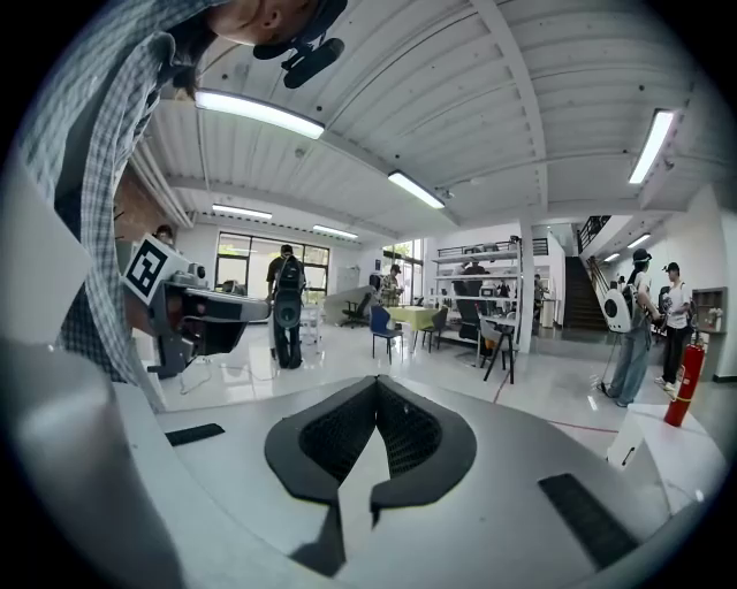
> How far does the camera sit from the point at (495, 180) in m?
2.13
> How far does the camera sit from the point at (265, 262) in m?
4.83
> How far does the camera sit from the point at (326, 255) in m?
5.91
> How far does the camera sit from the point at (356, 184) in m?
2.73
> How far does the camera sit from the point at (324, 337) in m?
3.80
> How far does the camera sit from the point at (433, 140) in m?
1.65
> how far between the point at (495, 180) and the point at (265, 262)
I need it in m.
6.00
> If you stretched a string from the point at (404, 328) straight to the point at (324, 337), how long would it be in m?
2.07
